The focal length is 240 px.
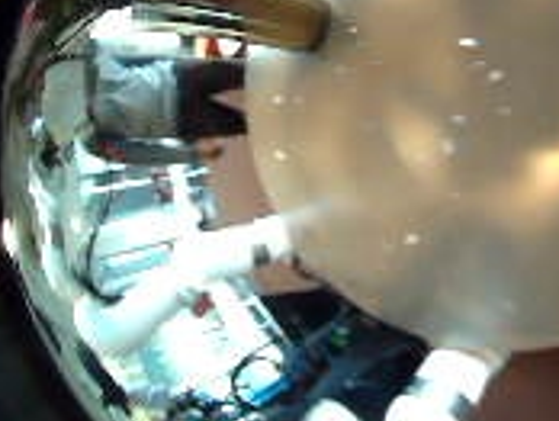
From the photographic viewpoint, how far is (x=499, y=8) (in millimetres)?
98

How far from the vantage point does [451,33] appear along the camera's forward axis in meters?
0.150

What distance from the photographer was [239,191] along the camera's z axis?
3147mm

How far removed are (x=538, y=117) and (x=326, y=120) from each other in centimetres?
29.2

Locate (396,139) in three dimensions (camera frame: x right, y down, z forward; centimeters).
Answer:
(12.6, -7.9, 24.6)

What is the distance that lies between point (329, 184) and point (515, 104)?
293 millimetres

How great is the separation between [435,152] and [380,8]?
20.0 cm

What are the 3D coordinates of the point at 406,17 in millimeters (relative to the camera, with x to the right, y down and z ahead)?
(114, -214, 190)

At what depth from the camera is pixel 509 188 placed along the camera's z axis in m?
0.145

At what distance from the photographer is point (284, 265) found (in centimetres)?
277.5

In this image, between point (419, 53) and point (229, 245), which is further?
point (229, 245)

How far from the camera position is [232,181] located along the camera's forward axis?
3.324 metres

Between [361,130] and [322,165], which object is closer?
[361,130]

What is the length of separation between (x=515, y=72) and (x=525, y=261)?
0.188 m

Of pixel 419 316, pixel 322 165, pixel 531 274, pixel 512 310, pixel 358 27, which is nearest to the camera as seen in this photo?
pixel 531 274

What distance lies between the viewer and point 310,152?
1.346 feet

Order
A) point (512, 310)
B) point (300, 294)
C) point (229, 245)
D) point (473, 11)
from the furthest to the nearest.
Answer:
point (300, 294) → point (229, 245) → point (512, 310) → point (473, 11)

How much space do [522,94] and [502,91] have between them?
1.9 centimetres

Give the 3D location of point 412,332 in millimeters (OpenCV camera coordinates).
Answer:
(171, 196, 324)

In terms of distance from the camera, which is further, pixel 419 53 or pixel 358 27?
pixel 358 27

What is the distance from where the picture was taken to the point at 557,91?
3.17 inches

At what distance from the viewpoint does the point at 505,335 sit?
18.8 centimetres

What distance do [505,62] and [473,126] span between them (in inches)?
2.77
